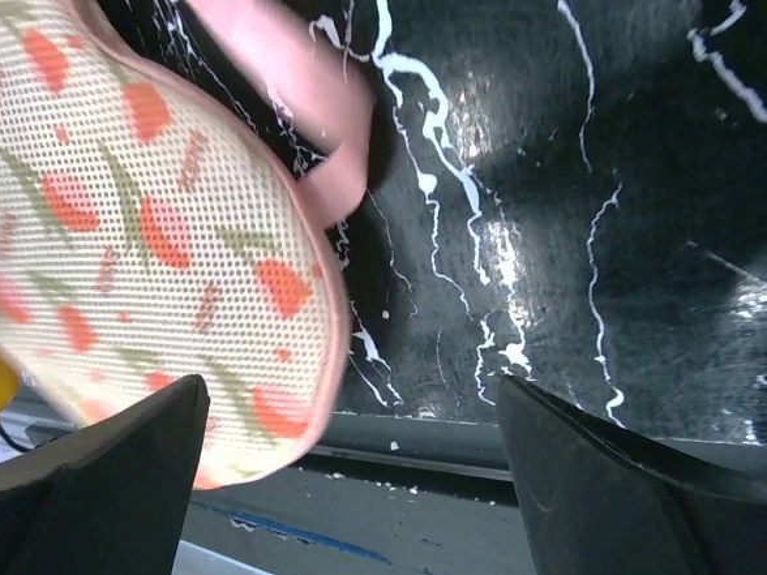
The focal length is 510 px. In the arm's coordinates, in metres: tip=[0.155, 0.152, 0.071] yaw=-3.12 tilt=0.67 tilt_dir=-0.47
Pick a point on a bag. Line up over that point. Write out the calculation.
Bag: at (131, 247)
Where the gripper would land: (443, 297)
Error right in the picture: about -0.109 m
Error up in the picture: about 0.013 m
Picture right, in the arm's axes = (cos(yaw), sin(yaw)) = (cos(-3.12), sin(-3.12)) = (-1.000, -0.022)
Picture up, in the arm's axes = (-sin(yaw), cos(yaw)) = (0.022, -1.000)
Move = error right * picture right + error up * picture up = -0.109 * (-1.000, -0.022) + 0.013 * (0.022, -1.000) = (0.109, -0.011) m
Goal = tip + move = (0.155, 0.152) + (0.109, -0.011) = (0.264, 0.141) m
Length of the move = sqrt(0.109^2 + (-0.011)^2) = 0.110 m
Lined up before the move (within 0.02 m)? 0.110 >= 0.02, so no
